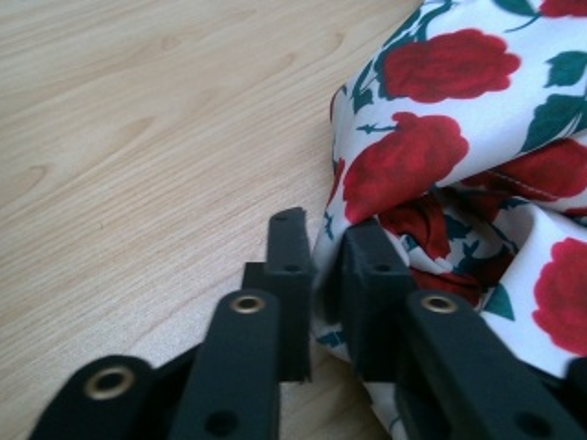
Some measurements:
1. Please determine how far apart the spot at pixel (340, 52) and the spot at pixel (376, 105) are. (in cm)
12.7 centimetres
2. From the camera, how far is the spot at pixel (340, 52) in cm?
21.4 centimetres
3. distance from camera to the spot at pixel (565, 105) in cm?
9.4 centimetres
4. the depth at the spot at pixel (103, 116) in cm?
18.8 centimetres
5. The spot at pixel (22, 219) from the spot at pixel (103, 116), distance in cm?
6.3 centimetres
